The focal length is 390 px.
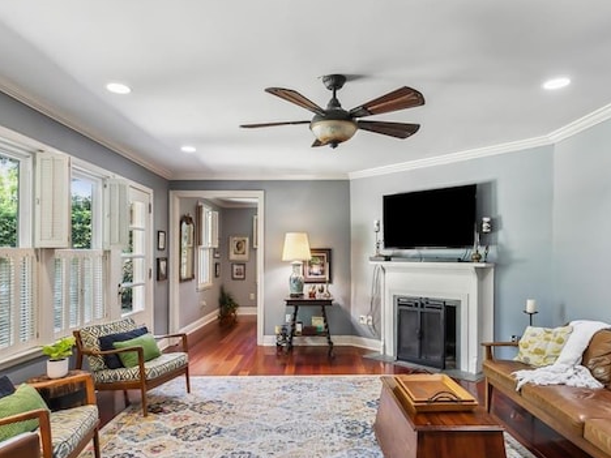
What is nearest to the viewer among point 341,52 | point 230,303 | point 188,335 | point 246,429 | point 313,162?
point 341,52

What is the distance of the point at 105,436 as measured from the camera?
9.38ft

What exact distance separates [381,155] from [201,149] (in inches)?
82.6

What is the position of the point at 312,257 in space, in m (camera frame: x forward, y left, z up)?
(5.79, -0.11, -0.43)

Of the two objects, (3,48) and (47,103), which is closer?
(3,48)

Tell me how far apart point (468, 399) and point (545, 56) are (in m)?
2.07

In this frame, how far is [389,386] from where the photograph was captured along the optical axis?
257 centimetres

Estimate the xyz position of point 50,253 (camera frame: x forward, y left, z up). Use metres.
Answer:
(3.29, 2.11, -0.21)

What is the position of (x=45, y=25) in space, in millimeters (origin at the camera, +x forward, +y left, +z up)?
(2092, 1333, 1039)

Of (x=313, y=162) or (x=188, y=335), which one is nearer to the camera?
(x=313, y=162)

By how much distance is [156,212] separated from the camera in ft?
18.1

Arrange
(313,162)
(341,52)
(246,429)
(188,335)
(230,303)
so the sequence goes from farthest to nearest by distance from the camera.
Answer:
(230,303)
(188,335)
(313,162)
(246,429)
(341,52)

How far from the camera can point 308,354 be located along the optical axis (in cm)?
530

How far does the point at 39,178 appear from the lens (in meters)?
3.16

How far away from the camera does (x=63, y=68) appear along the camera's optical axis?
2574mm

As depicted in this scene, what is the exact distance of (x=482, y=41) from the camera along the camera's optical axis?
221cm

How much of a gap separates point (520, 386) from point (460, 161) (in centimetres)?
273

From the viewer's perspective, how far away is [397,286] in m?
5.06

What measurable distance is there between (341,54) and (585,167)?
2.62 metres

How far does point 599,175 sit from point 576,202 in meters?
0.36

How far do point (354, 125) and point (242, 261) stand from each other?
6.44m

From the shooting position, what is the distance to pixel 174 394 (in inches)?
146
